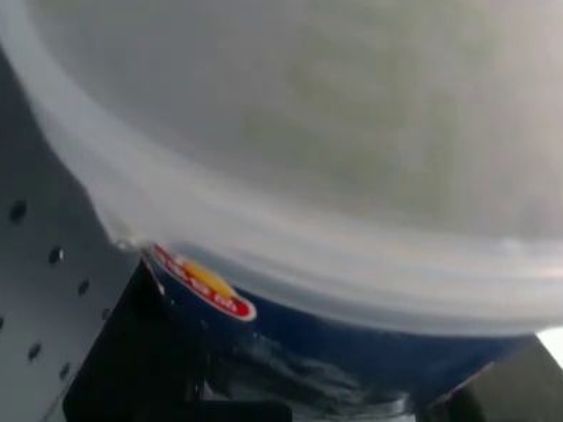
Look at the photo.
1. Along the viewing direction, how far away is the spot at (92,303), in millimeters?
167 millimeters.
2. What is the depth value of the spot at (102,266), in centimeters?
16.4 centimeters.
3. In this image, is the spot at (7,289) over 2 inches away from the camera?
Yes.
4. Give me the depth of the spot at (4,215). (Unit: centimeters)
11.4 centimeters.
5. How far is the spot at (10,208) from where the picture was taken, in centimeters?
11.5 centimeters.
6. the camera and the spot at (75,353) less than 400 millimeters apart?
Yes.
